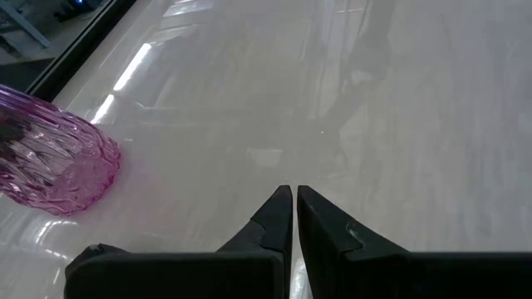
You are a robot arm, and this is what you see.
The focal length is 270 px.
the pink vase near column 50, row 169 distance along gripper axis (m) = 0.05
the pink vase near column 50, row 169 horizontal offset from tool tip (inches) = left by 6
